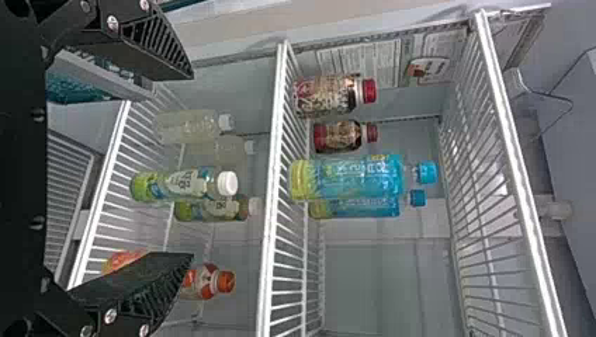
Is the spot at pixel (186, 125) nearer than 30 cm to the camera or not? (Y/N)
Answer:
N
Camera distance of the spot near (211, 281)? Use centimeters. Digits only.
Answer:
55.7
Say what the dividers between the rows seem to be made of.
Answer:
They seem to be made of white-coated metal wire.
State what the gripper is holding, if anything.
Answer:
The gripper's black fingers are apart and don't appear to be holding anything.
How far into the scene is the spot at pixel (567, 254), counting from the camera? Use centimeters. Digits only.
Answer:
56.6
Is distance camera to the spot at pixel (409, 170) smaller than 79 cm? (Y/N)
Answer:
Y
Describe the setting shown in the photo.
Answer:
It looks like the inside of a white fridge or display case with drinks in it.
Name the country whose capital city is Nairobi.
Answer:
Kenya
